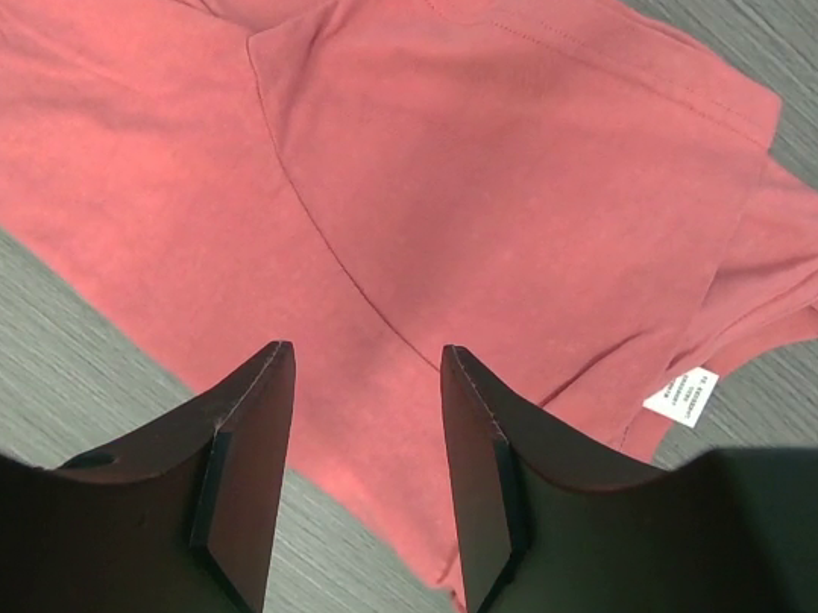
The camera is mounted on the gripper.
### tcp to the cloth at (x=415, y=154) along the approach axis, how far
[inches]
About 4.7 in along the axis.

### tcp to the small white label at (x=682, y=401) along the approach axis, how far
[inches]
About 1.9 in along the axis.

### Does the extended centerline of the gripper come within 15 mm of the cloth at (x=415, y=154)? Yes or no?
no

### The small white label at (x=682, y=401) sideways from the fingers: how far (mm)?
About 139 mm right.

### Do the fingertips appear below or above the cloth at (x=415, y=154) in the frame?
The fingertips appear below the cloth at (x=415, y=154) in the frame.

